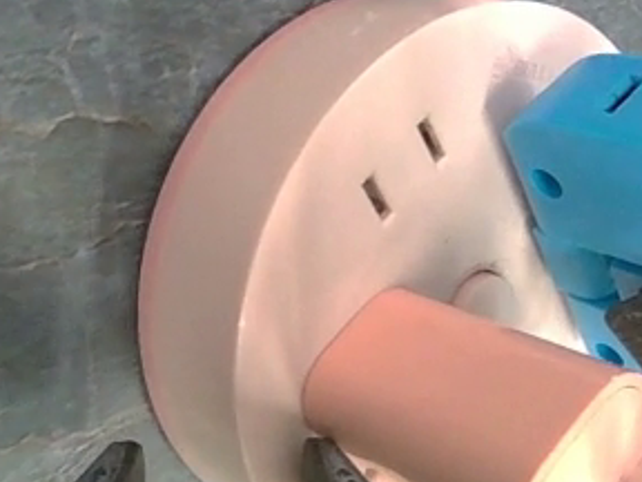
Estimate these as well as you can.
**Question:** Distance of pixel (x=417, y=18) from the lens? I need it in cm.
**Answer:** 15.0 cm

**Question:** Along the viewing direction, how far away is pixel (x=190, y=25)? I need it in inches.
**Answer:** 5.9 in

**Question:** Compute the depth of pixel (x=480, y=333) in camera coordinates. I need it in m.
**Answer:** 0.138 m

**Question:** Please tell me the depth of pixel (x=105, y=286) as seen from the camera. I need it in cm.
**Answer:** 15.1 cm

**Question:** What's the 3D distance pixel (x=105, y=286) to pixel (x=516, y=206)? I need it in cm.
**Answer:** 7.0 cm

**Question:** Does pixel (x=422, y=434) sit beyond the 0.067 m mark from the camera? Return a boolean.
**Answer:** True

